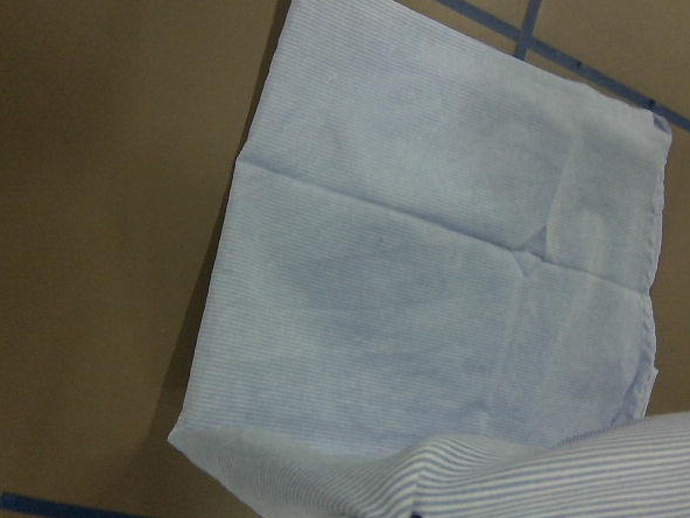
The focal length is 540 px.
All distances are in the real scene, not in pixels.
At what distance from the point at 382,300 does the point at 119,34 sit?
235 mm

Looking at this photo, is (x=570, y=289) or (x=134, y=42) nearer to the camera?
(x=134, y=42)

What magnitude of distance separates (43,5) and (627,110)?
1.342ft

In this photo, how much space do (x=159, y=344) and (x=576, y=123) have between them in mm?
337

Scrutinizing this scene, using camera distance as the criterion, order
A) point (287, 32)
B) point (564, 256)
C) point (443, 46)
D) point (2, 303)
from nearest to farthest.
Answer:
point (2, 303) → point (287, 32) → point (443, 46) → point (564, 256)

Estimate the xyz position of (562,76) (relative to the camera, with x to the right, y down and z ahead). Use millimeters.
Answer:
(167, -140, 411)

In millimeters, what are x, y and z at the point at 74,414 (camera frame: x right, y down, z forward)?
(-163, 94, 330)

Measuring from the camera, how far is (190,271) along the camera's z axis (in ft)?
1.136

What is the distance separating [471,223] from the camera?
15.40 inches

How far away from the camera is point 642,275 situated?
43.4 centimetres

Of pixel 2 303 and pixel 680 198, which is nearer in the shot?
pixel 2 303

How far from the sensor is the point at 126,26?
0.328 m

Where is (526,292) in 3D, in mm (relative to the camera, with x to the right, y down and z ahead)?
(137, 25, 407)

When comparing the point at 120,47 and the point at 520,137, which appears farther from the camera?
the point at 520,137

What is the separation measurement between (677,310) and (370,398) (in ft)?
0.926

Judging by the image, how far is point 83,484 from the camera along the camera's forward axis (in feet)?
1.089

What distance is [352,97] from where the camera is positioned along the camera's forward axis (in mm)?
366

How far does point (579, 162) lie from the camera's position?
1.341ft

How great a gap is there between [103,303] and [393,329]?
0.614 feet

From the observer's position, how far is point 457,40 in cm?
38.3

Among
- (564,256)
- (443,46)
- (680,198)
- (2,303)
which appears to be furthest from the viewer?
(680,198)

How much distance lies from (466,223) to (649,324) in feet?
0.612

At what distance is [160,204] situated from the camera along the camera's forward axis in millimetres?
339
